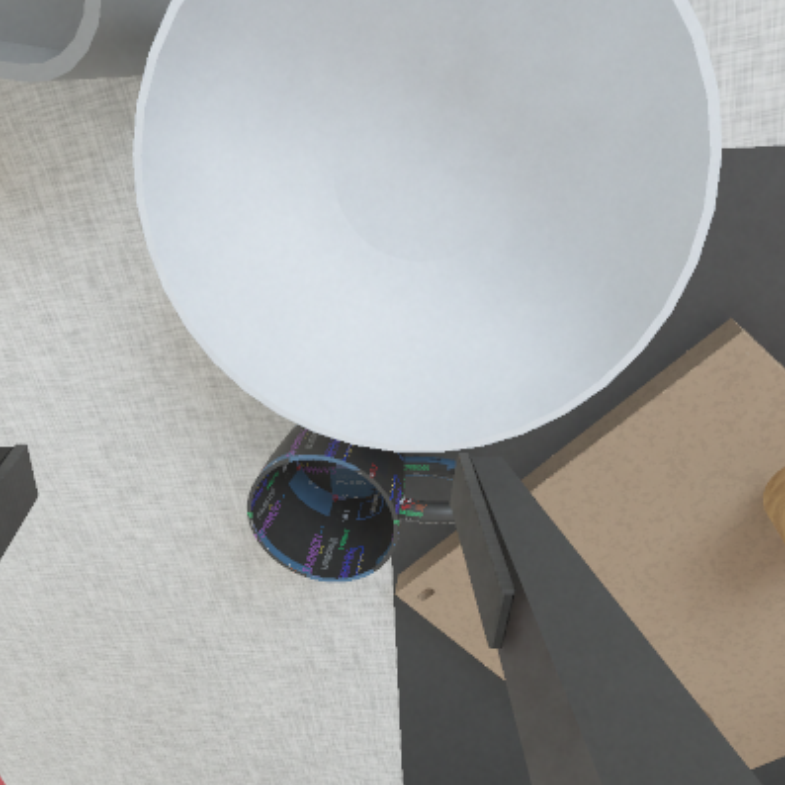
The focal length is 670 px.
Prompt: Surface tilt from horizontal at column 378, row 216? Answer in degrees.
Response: About 0 deg

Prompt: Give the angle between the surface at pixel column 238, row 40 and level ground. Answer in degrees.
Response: About 60 deg

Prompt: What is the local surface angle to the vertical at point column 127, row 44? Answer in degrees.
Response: About 0 deg

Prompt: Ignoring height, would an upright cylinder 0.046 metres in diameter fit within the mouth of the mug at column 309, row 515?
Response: Yes

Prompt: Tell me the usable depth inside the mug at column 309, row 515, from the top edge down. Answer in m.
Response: About 0.060 metres

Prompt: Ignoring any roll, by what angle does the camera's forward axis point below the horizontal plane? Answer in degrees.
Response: About 63 deg

